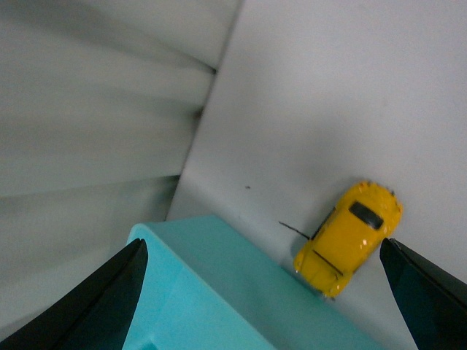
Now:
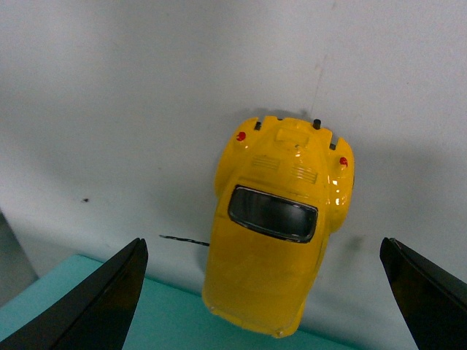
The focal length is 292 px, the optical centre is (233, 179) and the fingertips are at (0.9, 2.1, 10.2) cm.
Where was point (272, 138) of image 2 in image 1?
[374, 190]
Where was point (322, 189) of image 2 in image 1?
[388, 216]
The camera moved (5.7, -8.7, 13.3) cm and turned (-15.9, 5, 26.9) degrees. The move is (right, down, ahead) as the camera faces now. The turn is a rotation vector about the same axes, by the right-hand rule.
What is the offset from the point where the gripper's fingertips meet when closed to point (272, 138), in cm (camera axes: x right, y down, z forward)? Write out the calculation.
Match in image 1: (374, 190)
Lens distortion: small
Without the rotation = (374, 190) rotated by (15.9, -5, -26.9) degrees = (322, 50)
Shift in y = 50 - 138 = -88 px
Pixels from centre = 50 - 179 = -129 px
Depth = (focal length * move down - pixels from centre * move ahead) / shift = (292 * (-8.7) - (-129) * 13.3) / (-88) = (-2540.4 - (-1715.7)) / (-88) = -824.7 / (-88) = 9.4 cm
Right of the camera = (x - centre x) * depth / focal length = (272 - 233) * 9.4 / 292 = 1.3 cm
Down from the camera = (y - centre y) * depth / focal length = (138 - 179) * 9.4 / 292 = -1.3 cm
From the fingertips = (right, down, depth) - fingertips = (1.3, -1.3, 9.4) - (0.9, 2.1, 10.2) = (0.4, -3.4, -0.8) cm
Between the fingers? no
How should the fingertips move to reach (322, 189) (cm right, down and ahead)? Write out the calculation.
Match in image 1: (388, 216)
Lens distortion: small
Without the rotation = (388, 216) rotated by (15.9, -5, -26.9) degrees = (344, 69)
Shift in y = 69 - 189 = -120 px
Pixels from centre = 69 - 179 = -110 px
Depth = (focal length * move down - pixels from centre * move ahead) / shift = (292 * (-8.7) - (-110) * 13.3) / (-120) = (-2540.4 - (-1463)) / (-120) = -1077.4 / (-120) = 9.0 cm
Right of the camera = (x - centre x) * depth / focal length = (322 - 233) * 9.0 / 292 = 2.7 cm
Down from the camera = (y - centre y) * depth / focal length = (189 - 179) * 9.0 / 292 = 0.3 cm
From the fingertips = (right, down, depth) - fingertips = (2.7, 0.3, 9.0) - (0.9, 2.1, 10.2) = (1.8, -1.8, -1.2) cm
Between the fingers? no
